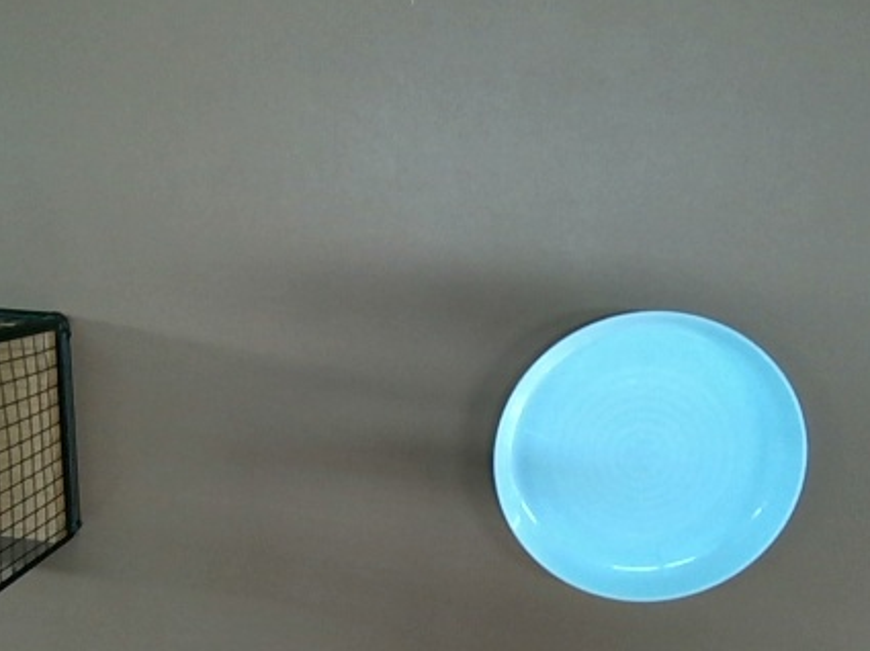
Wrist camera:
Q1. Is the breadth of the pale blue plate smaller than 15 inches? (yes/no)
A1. yes

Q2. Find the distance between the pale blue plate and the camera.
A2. 19.5 inches

